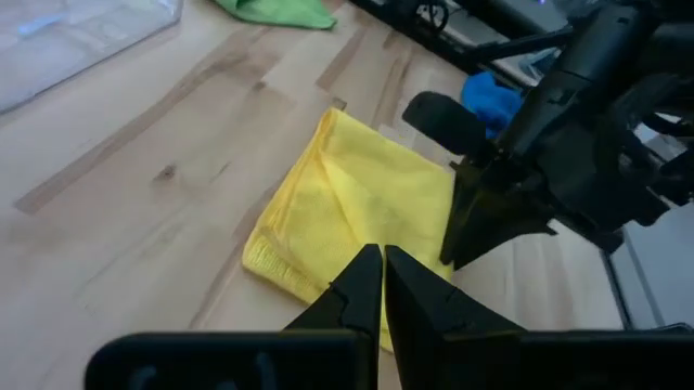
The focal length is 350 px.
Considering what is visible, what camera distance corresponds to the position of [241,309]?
19.1cm

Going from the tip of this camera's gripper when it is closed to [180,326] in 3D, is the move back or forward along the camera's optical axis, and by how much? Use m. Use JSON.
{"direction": "forward", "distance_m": 0.064}

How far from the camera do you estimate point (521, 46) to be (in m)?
0.527

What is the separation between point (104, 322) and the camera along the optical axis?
0.162 m

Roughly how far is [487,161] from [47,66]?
303 millimetres

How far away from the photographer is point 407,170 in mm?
315

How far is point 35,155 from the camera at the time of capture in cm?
19.5

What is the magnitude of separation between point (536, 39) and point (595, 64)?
370 millimetres

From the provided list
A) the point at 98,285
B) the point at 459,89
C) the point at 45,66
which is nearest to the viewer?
the point at 98,285

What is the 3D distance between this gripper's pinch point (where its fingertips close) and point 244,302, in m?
0.115

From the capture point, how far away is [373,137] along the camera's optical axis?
0.320 metres

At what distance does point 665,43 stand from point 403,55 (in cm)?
34.2

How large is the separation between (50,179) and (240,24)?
25.3 cm

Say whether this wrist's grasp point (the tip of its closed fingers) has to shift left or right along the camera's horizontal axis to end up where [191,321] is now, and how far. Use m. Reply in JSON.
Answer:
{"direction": "left", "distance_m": 0.091}

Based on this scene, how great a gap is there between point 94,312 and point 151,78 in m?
0.184

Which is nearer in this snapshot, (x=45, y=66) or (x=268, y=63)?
(x=45, y=66)

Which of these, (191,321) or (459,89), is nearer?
(191,321)

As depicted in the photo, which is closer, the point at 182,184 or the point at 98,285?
the point at 98,285

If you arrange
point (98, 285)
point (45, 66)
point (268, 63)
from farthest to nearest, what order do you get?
point (268, 63) > point (45, 66) > point (98, 285)

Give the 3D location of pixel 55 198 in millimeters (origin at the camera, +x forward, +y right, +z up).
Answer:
(186, -157, 0)

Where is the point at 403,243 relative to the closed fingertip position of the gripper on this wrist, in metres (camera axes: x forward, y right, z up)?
(0.158, 0.031, -0.014)

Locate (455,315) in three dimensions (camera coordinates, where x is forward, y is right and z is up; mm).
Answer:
(63, 19, -21)

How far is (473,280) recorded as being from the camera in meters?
0.275

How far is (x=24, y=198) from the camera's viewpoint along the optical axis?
179 millimetres

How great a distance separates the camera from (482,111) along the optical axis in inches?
17.67

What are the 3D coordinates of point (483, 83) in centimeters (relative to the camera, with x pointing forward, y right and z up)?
(49.4, 18.7, 16.3)

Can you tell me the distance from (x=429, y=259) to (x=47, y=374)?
0.223 meters
